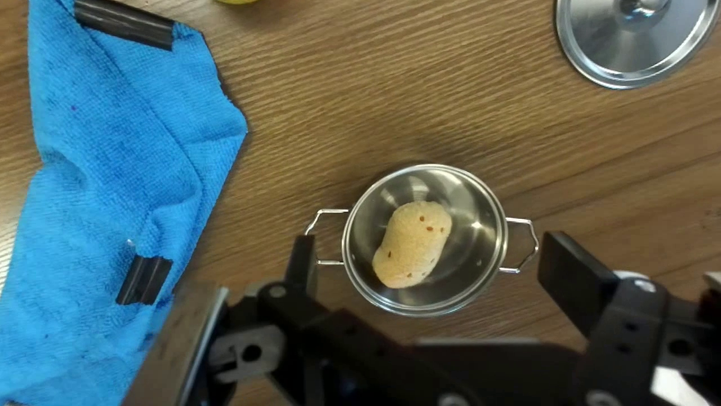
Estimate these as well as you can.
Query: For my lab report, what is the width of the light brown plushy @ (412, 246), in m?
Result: Something like 0.038 metres.
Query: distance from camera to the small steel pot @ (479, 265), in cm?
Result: It's about 27.2 centimetres away.
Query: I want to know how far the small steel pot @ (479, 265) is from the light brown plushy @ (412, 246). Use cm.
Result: 4.9 centimetres
